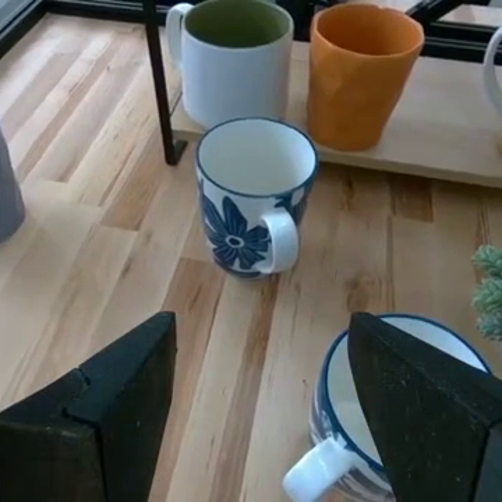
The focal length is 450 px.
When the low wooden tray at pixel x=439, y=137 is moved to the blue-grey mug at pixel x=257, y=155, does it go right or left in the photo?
Left
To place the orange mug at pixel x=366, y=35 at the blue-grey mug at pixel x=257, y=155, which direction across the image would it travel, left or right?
Left
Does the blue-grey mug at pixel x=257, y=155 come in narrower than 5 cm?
No
